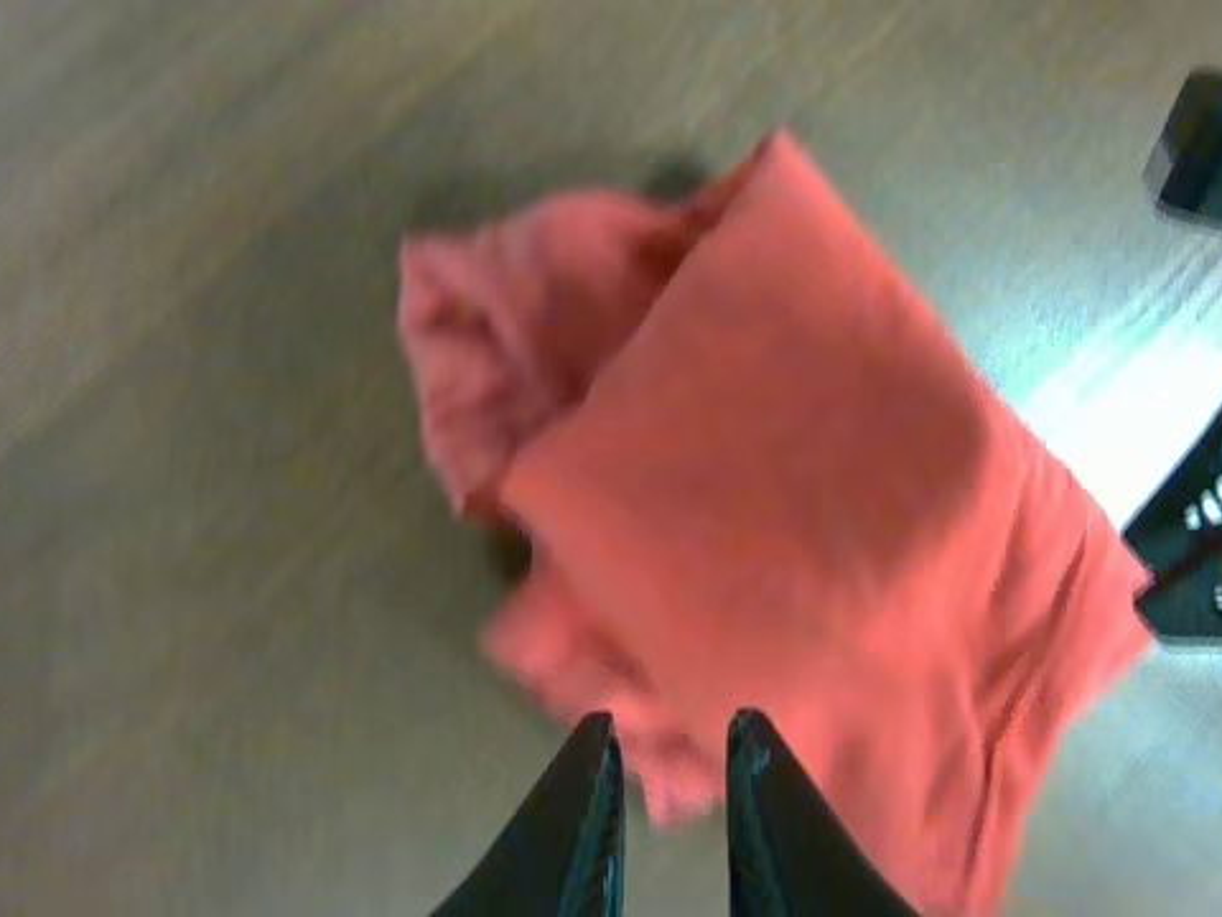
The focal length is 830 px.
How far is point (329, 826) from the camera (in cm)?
27.2
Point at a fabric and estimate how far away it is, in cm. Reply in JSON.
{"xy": [828, 556], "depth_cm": 26.6}
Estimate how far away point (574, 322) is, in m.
0.279
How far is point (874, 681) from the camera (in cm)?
27.0
